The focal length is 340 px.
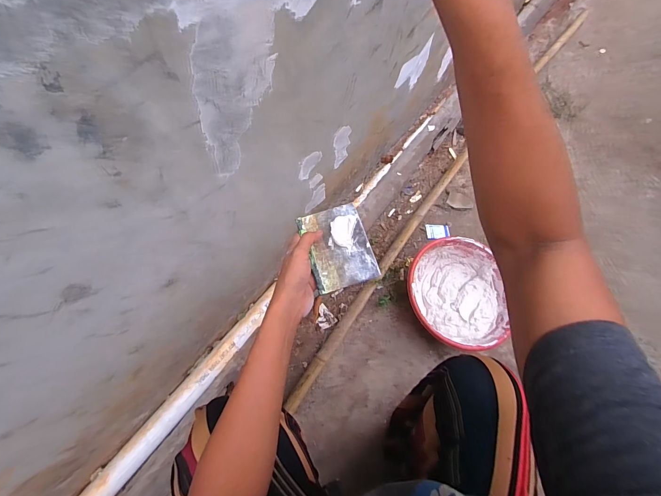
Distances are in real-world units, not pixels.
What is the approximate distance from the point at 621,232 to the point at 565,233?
3.141ft

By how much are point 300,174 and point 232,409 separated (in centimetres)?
36.0

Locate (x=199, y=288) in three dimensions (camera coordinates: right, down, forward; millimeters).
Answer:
(-199, 61, 518)

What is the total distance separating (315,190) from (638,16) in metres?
1.62

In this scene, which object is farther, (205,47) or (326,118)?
(326,118)

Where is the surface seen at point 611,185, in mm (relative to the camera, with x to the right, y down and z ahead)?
(874, -194, 1038)

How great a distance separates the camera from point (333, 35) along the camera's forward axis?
41.3 cm

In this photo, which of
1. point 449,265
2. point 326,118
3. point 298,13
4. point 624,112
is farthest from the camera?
point 624,112

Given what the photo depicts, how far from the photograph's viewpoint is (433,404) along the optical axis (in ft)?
1.53

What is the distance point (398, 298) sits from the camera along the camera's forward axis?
827mm

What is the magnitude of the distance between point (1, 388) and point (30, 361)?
3.1 cm

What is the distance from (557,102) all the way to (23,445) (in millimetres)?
1536

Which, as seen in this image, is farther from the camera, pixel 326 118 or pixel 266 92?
pixel 326 118

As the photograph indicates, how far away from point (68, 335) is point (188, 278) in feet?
0.50

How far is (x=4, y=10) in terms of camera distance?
0.17 meters

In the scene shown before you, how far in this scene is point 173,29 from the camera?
0.25 m

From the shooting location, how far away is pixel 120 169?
0.28m

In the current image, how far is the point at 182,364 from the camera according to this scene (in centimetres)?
64.4

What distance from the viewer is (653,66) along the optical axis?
1245 mm

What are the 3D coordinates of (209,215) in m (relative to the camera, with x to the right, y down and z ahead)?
(-0.150, -0.040, 0.420)

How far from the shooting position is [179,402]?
66.8cm

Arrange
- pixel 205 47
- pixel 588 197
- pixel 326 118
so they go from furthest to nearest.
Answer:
pixel 588 197 > pixel 326 118 > pixel 205 47

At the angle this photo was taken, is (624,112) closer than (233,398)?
No
